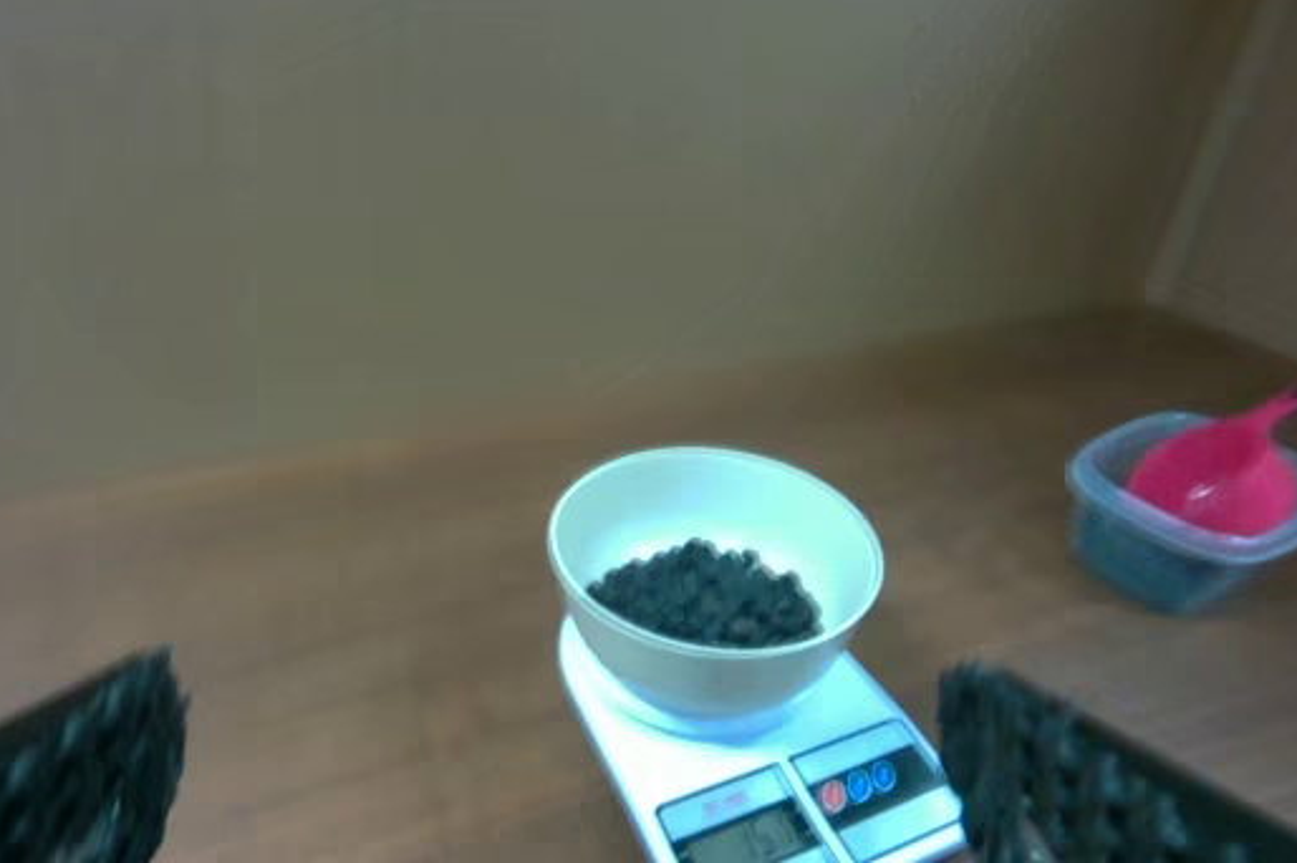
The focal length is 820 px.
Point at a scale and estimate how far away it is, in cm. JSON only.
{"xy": [801, 783], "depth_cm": 38.3}
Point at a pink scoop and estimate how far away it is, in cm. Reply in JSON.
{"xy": [1217, 475], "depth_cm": 52.9}
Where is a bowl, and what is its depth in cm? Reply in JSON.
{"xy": [667, 495], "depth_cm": 48.9}
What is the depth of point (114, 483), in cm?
61.6
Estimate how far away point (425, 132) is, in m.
0.590
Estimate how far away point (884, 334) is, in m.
0.862
